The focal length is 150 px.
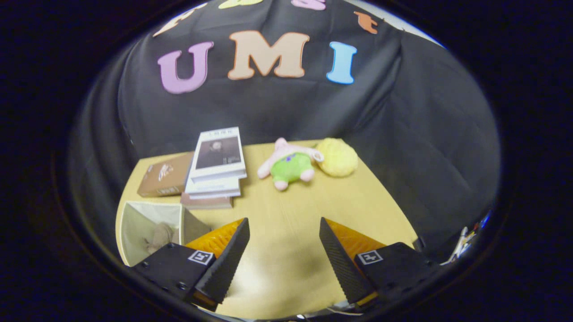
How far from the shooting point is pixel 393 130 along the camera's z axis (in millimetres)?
771

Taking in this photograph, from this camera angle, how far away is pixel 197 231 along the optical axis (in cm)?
24.3

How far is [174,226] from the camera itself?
27.5 cm

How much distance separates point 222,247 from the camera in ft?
0.272

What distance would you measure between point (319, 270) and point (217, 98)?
33.24 inches

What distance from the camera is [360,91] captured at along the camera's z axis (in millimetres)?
680

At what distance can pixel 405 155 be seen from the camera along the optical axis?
2.341 feet

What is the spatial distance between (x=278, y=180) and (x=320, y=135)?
1.785ft

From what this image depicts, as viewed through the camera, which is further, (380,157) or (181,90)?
(380,157)

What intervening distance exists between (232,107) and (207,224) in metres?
0.594

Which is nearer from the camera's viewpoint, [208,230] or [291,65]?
[208,230]

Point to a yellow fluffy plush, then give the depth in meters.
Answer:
[338, 156], 0.505 meters

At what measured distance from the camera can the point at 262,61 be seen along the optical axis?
0.487 m

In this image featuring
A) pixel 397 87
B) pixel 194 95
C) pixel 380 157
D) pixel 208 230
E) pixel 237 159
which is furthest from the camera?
pixel 380 157

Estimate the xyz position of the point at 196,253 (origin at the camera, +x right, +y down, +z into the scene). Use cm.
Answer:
(-5.9, 6.2, 6.2)

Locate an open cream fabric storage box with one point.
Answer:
(134, 223)

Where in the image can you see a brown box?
(163, 175)

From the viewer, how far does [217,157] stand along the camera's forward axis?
42.4cm

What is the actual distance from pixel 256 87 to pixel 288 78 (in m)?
0.164

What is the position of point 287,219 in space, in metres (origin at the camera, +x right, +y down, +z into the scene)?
(-0.010, 0.174, 0.399)

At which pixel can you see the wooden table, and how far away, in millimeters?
[291,210], 425 millimeters
